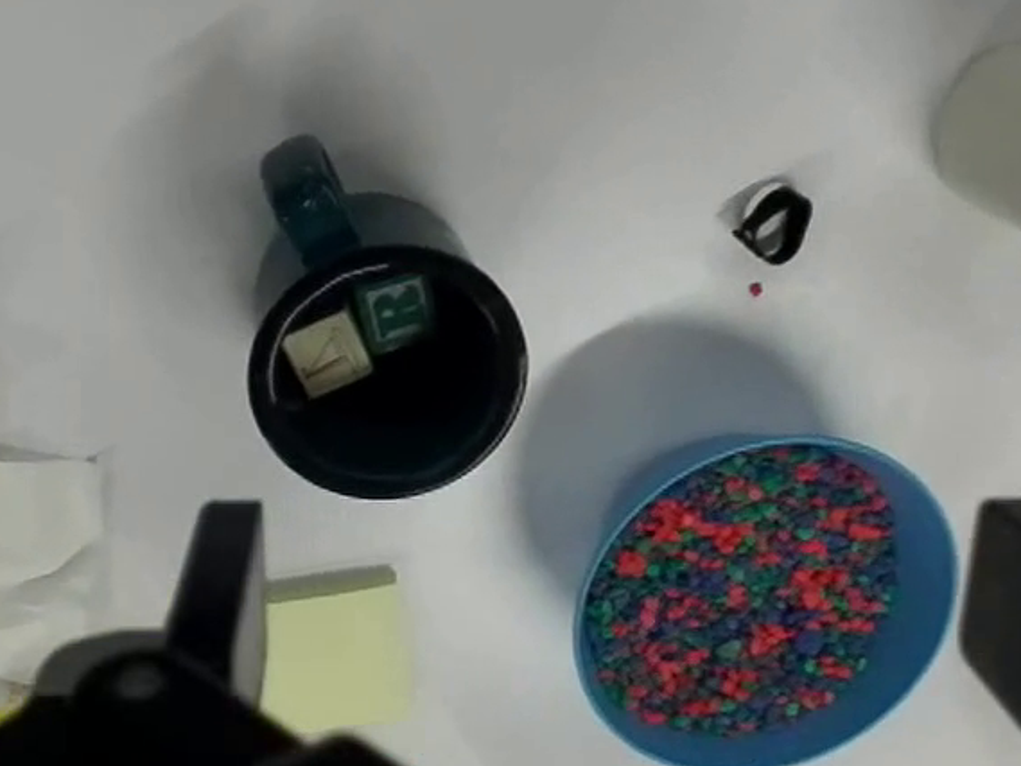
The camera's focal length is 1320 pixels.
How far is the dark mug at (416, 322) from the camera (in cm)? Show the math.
Actual size ≈ 9.6 cm
Opposite edges: (258, 312), (522, 329)
Size in pixels = √((522 − 258)² + (329 − 312)²) = 265 px
Depth = focal length × actual size / size in pixels = 1320 × 9.6 / 265 = 47.8 cm
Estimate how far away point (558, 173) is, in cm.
56.1
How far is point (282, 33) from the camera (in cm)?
52.5
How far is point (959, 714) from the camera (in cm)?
71.2
